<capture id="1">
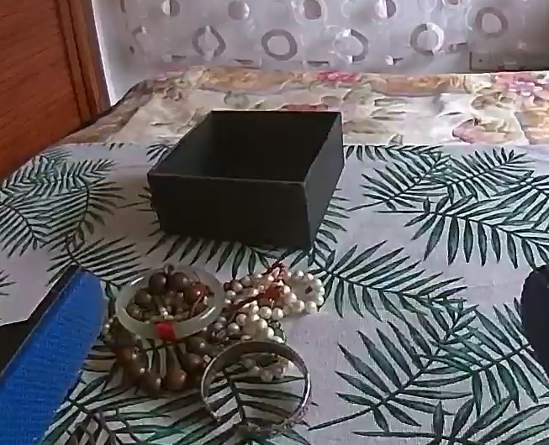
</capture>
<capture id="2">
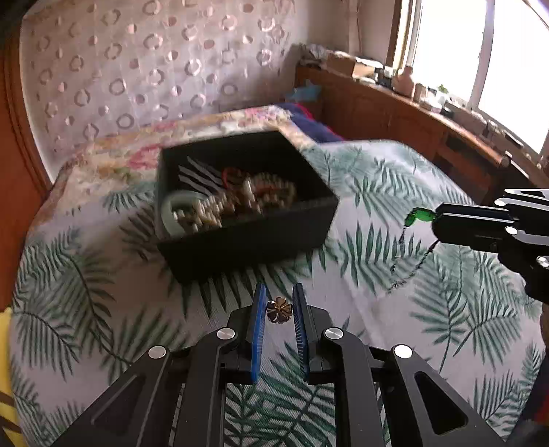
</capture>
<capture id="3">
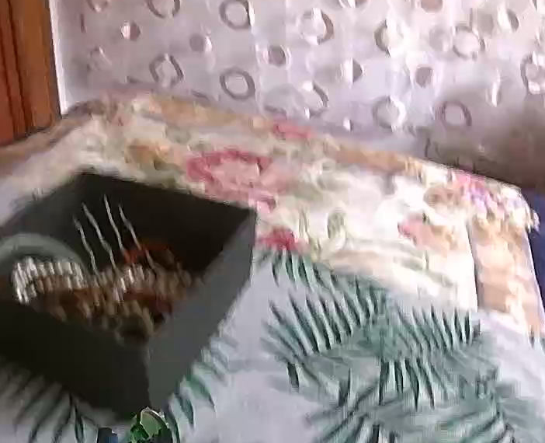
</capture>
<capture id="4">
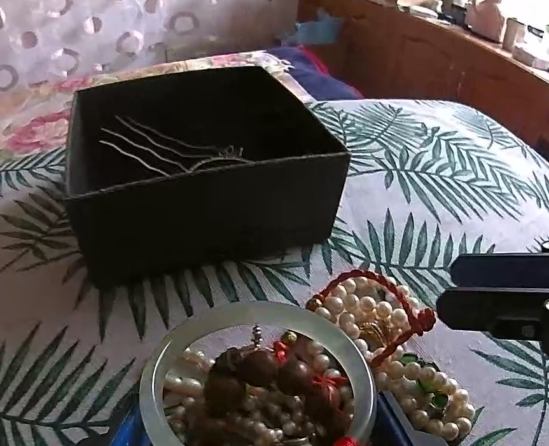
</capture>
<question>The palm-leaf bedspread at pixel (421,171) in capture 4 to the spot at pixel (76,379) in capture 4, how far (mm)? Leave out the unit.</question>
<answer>267</answer>
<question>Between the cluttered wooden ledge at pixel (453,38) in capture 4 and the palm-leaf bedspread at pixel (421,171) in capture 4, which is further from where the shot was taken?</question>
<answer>cluttered wooden ledge</answer>
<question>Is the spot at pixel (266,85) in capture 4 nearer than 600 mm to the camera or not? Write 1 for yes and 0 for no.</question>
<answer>1</answer>
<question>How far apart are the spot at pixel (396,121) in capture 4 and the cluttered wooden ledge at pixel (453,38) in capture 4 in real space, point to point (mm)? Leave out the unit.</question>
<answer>1242</answer>
